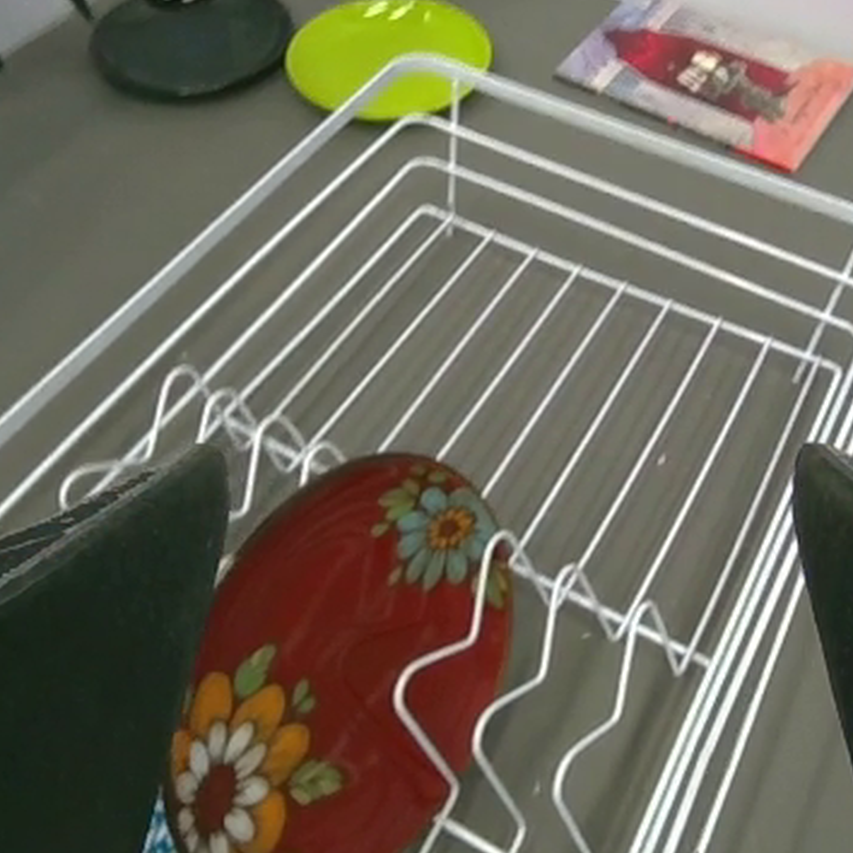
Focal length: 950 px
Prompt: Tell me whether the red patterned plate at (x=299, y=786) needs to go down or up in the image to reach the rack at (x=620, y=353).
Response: Up

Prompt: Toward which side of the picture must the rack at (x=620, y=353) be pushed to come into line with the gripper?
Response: Left

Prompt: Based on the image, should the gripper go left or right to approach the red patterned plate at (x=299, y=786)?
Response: Left

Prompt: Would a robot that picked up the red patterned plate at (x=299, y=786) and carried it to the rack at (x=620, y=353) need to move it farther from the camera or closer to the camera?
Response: Farther

